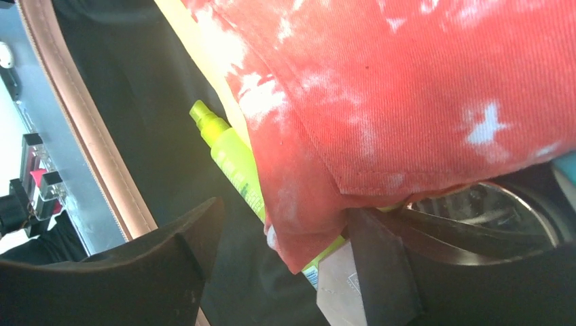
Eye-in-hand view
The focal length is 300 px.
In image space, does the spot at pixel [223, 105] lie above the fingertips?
Yes.

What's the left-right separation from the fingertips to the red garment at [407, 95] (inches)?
1.8 inches to the right.

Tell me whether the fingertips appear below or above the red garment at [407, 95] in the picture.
Below.

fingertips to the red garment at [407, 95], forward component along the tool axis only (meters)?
0.009 meters.

